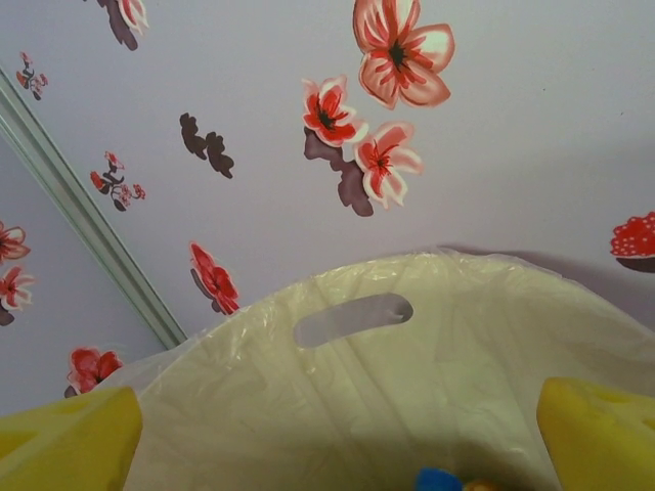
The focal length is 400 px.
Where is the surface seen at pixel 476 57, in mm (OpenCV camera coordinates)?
(71, -92, 192)

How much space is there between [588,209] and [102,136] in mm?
467

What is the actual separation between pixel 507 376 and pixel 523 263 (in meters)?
0.083

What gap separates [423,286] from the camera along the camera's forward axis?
25.7cm

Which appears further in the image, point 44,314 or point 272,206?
point 44,314

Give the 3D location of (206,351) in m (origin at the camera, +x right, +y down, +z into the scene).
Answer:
(-0.082, 0.069, 0.262)

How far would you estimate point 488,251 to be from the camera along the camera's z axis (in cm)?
24.8

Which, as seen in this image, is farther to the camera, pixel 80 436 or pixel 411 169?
pixel 411 169

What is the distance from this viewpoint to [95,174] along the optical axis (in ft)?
1.661

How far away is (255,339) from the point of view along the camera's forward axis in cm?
27.9

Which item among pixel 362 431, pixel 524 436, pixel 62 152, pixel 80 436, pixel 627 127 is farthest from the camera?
pixel 62 152

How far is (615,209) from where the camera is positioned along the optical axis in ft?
0.636

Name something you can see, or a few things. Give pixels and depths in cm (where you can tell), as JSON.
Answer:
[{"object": "bin", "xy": [409, 409], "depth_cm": 31.3}, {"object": "blue cap", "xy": [438, 479]}]

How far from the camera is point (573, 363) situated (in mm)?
194

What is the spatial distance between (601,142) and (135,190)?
1.509 feet

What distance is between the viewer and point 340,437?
1.053ft

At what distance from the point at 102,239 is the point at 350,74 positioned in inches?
19.31

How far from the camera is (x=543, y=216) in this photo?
8.50 inches
